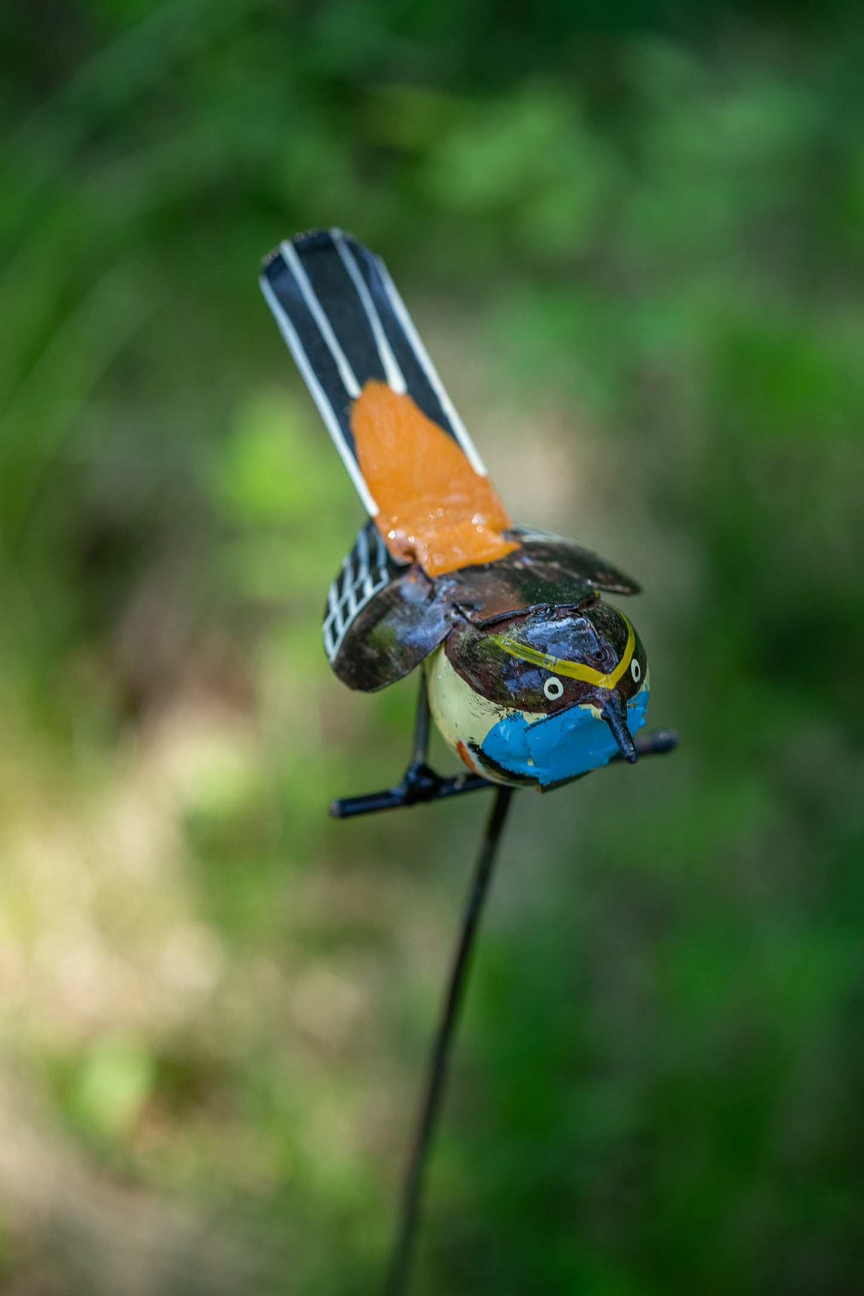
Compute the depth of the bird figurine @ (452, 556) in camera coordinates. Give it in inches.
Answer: 12.0 in.
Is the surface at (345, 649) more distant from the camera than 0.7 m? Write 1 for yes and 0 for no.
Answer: 0
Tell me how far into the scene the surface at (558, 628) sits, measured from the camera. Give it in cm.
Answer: 28.4 cm.
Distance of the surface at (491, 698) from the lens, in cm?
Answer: 28.3 cm.
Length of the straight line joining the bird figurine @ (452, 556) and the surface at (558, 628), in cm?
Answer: 3.3 cm.
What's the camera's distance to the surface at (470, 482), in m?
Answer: 0.324 m.
